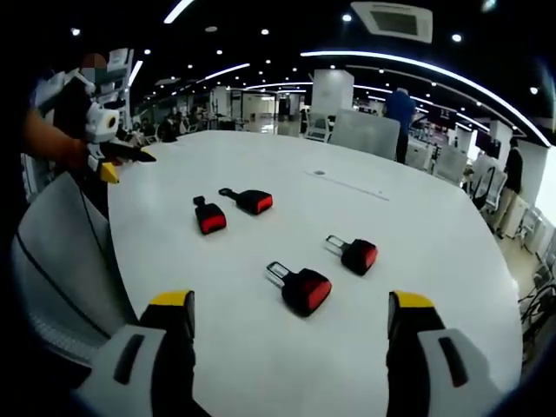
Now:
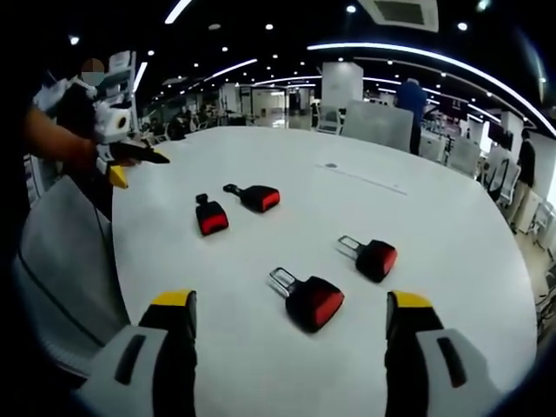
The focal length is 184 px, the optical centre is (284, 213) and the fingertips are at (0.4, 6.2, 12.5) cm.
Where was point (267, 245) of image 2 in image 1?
[262, 243]
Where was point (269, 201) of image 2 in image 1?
[263, 204]
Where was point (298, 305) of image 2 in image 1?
[292, 293]
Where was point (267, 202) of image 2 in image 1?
[261, 205]
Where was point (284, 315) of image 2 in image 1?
[280, 302]
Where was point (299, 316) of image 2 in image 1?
[293, 303]
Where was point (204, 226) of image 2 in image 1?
[204, 226]
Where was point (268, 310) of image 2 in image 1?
[264, 299]
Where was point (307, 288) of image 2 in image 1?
[300, 279]
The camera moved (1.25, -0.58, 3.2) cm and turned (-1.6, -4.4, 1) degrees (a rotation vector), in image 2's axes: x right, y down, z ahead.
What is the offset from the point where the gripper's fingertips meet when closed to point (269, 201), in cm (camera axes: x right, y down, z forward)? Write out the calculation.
Same point in image 1: (263, 204)
Lens distortion: small
Without the rotation = (263, 204) rotated by (1.6, 4.4, -1) degrees = (277, 199)
Shift in x = 277 - 269 = 8 px, too small to triangulate
Depth by eye: about 33.2 cm
Right of the camera = (x - centre x) * depth / focal length = (269 - 284) * 33.2 / 184 = -2.7 cm
Down from the camera = (y - centre y) * depth / focal length = (201 - 213) * 33.2 / 184 = -2.2 cm
Offset = (right, down, depth) - fingertips = (-2.7, -2.2, 33.2) - (0.4, 6.2, 12.5) = (-3.1, -8.4, 20.7) cm
Between the fingers? no
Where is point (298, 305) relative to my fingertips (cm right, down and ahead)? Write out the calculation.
Same point in image 1: (292, 293)
Lens distortion: too large to triangulate
Depth by eye: about 16.0 cm
Right of the camera: about 1.3 cm
Down from the camera: about 8.8 cm
Offset = (right, down, depth) - fingertips = (1.3, 8.8, 16.0) - (0.4, 6.2, 12.5) = (0.9, 2.6, 3.5) cm
Between the fingers? no
